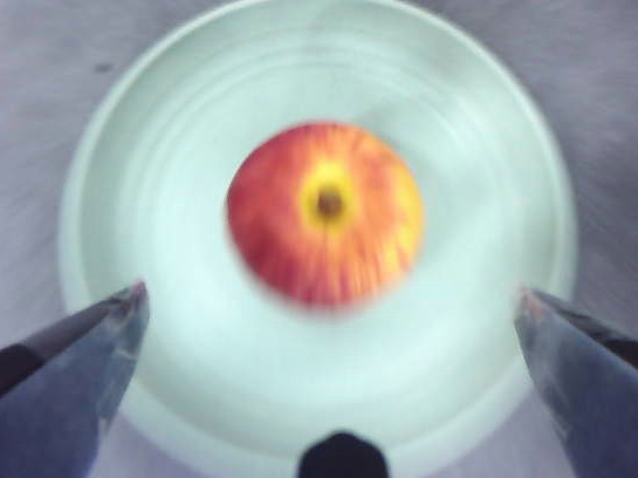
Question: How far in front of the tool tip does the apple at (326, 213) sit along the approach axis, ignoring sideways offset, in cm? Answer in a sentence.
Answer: The fingertips would draw level with the apple at (326, 213) after a forward move of 3.7cm.

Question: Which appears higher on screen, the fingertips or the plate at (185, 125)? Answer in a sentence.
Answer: In the 2D image, the plate at (185, 125) appears higher than the fingertips.

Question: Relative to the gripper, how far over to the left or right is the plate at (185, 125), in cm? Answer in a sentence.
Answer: To line the gripper up with the plate at (185, 125), it needs to move 6.8cm to the left.

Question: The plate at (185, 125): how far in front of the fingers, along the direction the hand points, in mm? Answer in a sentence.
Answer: The axial distance from the jaws to the plate at (185, 125) is 121mm.

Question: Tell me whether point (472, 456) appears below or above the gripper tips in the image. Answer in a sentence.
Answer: In the image, point (472, 456) is below the gripper tips.

